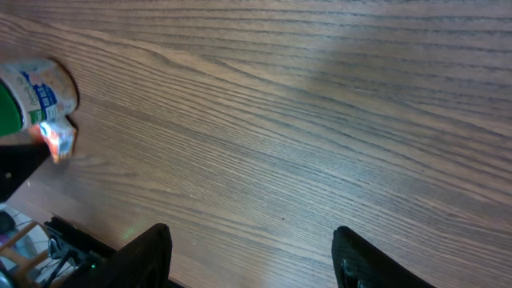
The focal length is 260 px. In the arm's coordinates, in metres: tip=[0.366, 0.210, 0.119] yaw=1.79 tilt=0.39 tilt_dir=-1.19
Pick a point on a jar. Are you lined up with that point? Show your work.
Jar: pixel (38, 91)
Spot straight below the gripper: (317, 117)
Error right in the picture ≈ -0.279 m
Error up in the picture ≈ -0.003 m
Picture right, in the arm's axes = (cos(yaw), sin(yaw)) = (cos(1.79), sin(1.79)) = (-0.217, 0.976)
Picture up, in the arm's axes = (-sin(yaw), cos(yaw)) = (-0.976, -0.217)
Move = error right × picture right + error up × picture up = -0.279 × (-0.217, 0.976) + (-0.003) × (-0.976, -0.217) = (0.063, -0.272) m
Goal = tip + move = (0.366, 0.210) + (0.063, -0.272) = (0.429, -0.062) m
Length of the move = √(0.063² + (-0.272)²) = 0.279 m
Lined up (within 0.02 m)? 0.279 ≥ 0.02, so no
